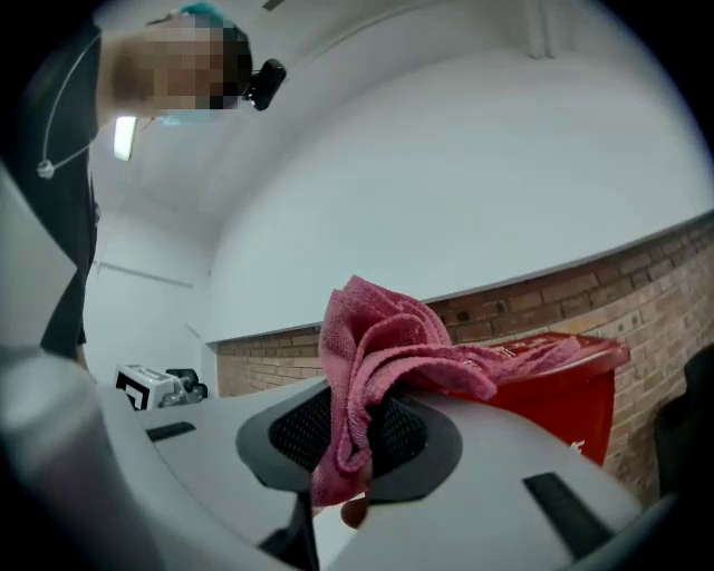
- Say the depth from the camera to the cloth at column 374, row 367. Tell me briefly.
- I'd estimate 8.1 cm.
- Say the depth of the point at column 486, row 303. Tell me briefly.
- I'd estimate 43.3 cm.
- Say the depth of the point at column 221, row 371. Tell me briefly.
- I'd estimate 146.5 cm.
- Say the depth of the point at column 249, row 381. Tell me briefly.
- I'd estimate 107.0 cm.
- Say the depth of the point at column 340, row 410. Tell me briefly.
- I'd estimate 8.1 cm.
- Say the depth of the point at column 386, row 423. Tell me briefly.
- I'd estimate 7.6 cm.
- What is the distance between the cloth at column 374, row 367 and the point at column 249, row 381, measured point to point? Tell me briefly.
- They're about 143.6 cm apart.
